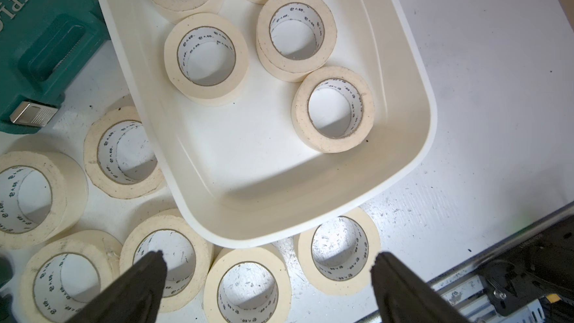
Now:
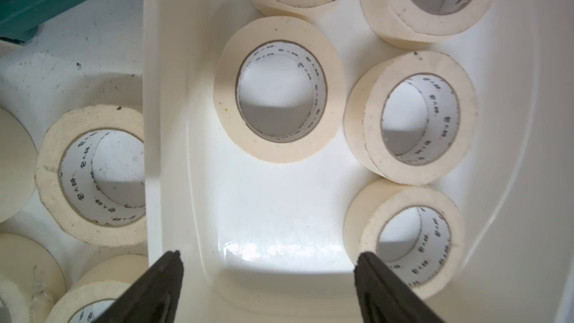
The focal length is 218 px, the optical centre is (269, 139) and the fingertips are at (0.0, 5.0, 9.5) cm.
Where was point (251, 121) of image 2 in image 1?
[197, 81]
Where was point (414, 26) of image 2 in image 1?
out of view
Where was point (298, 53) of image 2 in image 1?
[209, 33]
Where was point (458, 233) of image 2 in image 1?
[361, 85]
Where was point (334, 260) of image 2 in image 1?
[299, 153]
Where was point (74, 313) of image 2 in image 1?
[135, 250]
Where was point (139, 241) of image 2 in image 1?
[159, 183]
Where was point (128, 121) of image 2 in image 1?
[127, 113]
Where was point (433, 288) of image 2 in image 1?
[365, 129]
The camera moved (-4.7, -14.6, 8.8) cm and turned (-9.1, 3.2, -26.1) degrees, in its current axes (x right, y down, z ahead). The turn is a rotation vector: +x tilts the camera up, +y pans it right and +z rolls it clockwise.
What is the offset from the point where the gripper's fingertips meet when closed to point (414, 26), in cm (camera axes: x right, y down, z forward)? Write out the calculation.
Same point in image 1: out of view, so can't triangulate
Depth by eye ≈ 19.0 cm
Right of the camera ≈ 12.7 cm
Down from the camera ≈ -9.2 cm
Offset = (right, down, depth) - fingertips = (12.7, -9.2, 19.0) - (0.0, 5.0, 9.5) = (12.7, -14.2, 9.5) cm
Is that point where the fingertips would close? no
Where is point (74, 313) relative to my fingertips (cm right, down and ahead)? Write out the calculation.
Same point in image 1: (135, 250)
Lens distortion: small
Without the rotation = (135, 250) rotated by (9.1, -3.2, 26.1) degrees = (96, 143)
Parallax in y = 143 - 313 = -170 px
Pixels from centre = 143 - 139 = 4 px
Depth = (focal length · move down - pixels from centre · move ahead) / parallax = (218 · (-14.6) - 4 · 8.8) / (-170) = (-3182.8 - 35.2) / (-170) = -3218 / (-170) = 18.9 cm
Right of the camera ≈ -17.0 cm
Down from the camera ≈ 14.2 cm
Offset = (right, down, depth) - fingertips = (-17.0, 14.2, 18.9) - (0.0, 5.0, 9.5) = (-17.0, 9.2, 9.4) cm
Is that point where the fingertips would close? no
